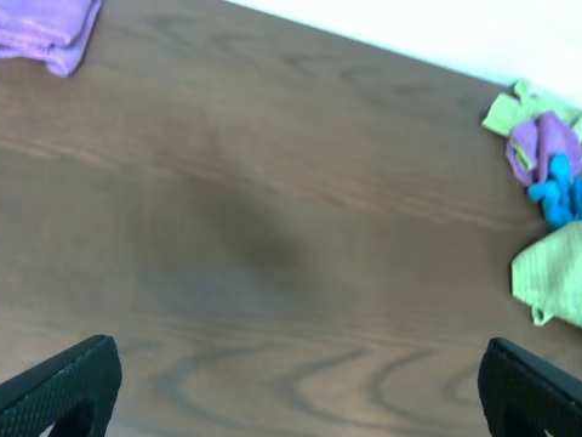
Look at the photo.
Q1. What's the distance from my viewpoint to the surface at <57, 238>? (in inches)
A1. 14.7 inches

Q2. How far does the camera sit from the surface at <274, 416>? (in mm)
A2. 365 millimeters

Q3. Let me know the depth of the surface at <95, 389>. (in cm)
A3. 8.6 centimeters

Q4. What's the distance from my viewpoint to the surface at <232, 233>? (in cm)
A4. 43.7 centimeters

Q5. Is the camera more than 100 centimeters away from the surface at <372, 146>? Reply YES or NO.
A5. NO

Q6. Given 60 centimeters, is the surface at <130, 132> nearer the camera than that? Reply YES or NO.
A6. YES

